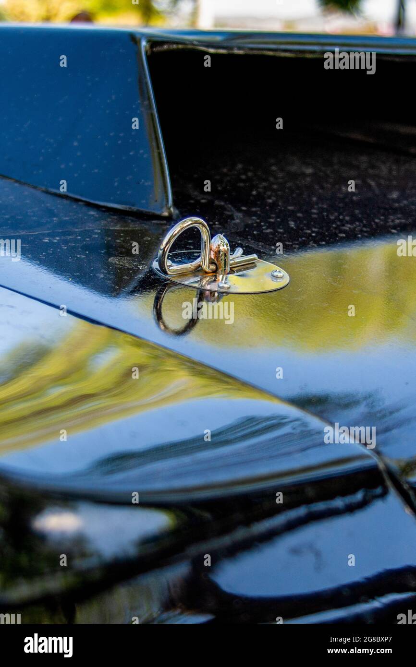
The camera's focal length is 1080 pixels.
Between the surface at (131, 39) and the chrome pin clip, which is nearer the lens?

The chrome pin clip sits closer.

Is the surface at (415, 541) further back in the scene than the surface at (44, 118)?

No

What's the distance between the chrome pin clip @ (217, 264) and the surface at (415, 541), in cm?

That's roughly 18.7 cm.

